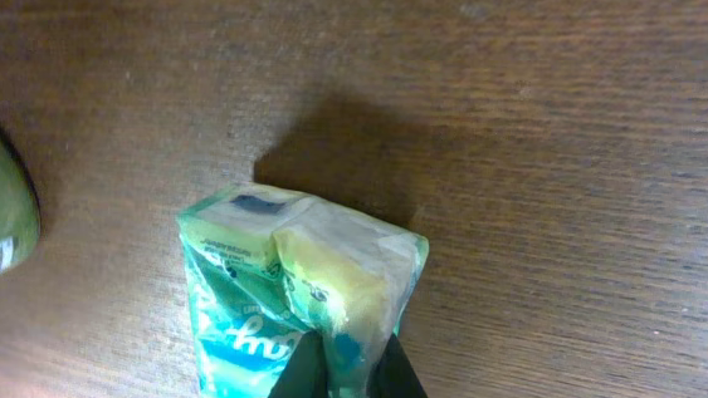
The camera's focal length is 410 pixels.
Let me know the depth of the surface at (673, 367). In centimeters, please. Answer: 8.7 cm
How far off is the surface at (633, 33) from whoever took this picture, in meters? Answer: 0.068 m
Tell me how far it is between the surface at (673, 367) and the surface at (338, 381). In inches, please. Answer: 2.8 in
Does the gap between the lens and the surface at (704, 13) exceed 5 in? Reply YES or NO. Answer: NO
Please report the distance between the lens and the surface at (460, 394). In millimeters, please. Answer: 111 mm
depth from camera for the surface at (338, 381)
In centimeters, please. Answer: 7.5 cm
